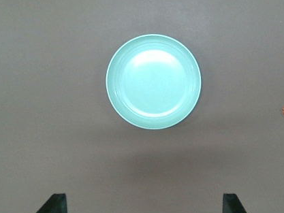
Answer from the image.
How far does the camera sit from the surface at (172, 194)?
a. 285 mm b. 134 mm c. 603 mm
c
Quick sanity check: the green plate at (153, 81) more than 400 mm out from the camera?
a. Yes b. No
a
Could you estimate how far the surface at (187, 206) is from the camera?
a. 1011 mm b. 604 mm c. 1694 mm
b
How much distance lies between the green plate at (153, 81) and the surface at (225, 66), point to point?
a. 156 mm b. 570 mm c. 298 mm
a
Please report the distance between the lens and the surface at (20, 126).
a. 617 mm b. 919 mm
a
